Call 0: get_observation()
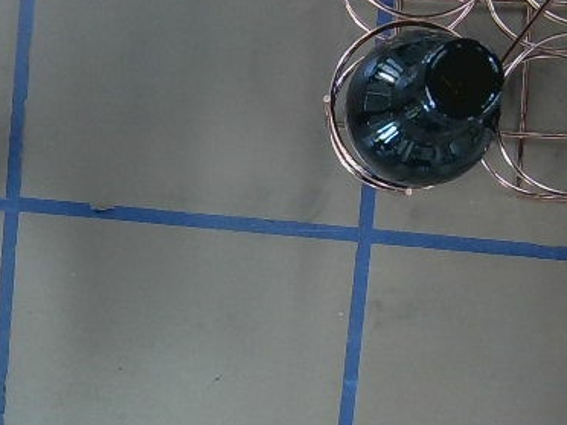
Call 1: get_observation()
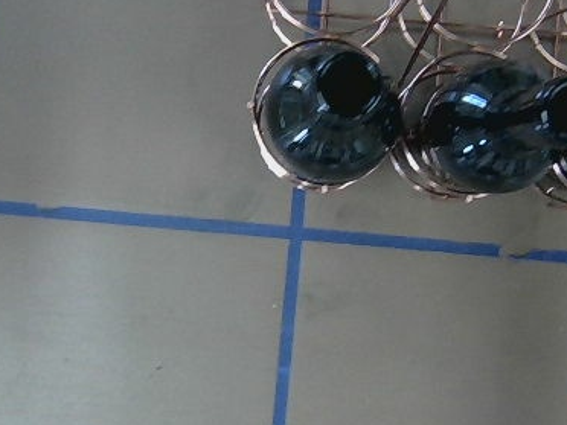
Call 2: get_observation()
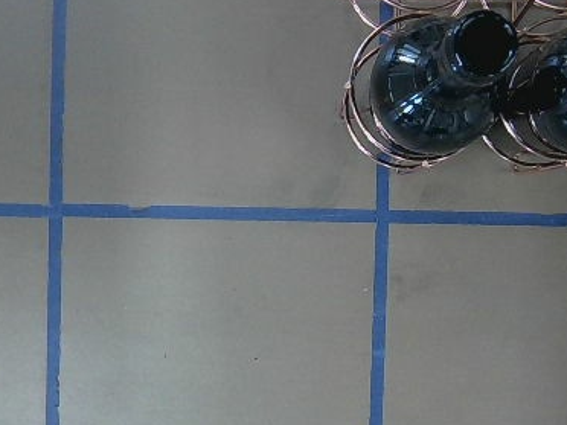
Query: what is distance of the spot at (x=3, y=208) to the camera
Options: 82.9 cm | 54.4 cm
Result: 54.4 cm
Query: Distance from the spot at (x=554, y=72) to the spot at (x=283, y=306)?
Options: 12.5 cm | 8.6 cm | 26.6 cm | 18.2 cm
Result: 26.6 cm
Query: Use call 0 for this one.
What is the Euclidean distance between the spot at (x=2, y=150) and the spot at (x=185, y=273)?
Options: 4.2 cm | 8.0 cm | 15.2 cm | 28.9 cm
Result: 15.2 cm
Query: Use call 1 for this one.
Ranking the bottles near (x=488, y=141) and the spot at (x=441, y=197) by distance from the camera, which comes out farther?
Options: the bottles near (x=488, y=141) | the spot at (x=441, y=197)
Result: the spot at (x=441, y=197)
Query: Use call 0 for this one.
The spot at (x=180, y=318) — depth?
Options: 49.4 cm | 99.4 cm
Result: 49.4 cm
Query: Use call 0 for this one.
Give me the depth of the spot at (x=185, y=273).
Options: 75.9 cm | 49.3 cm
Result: 49.3 cm
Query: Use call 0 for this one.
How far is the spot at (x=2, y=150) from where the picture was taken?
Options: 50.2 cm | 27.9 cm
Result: 50.2 cm
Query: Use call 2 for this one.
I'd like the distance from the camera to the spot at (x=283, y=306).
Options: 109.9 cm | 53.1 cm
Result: 53.1 cm
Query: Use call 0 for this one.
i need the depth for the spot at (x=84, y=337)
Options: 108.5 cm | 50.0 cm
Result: 50.0 cm
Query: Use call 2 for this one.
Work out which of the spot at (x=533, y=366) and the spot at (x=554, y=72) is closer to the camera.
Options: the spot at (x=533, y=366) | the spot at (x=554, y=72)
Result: the spot at (x=554, y=72)
